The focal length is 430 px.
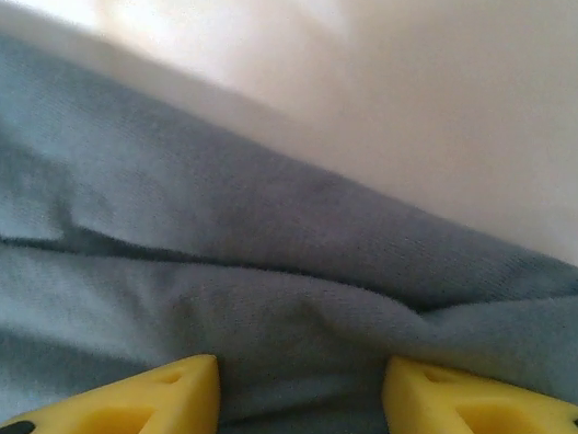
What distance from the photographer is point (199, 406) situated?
0.08 m

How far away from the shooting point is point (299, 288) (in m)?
0.09

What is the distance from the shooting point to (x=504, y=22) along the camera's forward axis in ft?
0.26

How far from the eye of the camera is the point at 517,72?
0.260ft

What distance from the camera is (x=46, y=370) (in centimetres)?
10.8

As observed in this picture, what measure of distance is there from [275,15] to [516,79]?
0.05m

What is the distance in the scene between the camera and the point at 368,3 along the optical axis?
0.273ft

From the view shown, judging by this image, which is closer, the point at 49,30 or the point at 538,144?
the point at 538,144

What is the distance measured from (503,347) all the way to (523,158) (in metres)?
0.04

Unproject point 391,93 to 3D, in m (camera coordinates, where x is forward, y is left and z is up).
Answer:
(0.085, -0.021, 0.025)

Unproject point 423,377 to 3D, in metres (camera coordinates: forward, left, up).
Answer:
(0.078, -0.025, -0.029)

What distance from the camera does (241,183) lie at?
9.4 cm

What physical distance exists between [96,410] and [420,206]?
0.228 feet

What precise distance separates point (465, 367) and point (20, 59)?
0.390 ft

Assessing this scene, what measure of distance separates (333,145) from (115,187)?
51 millimetres

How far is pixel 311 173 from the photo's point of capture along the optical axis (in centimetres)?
9.1

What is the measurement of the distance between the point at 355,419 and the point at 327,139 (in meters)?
0.06

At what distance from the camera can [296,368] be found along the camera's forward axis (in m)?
0.09

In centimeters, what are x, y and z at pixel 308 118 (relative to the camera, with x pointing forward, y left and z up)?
(9.0, -0.4, 2.1)
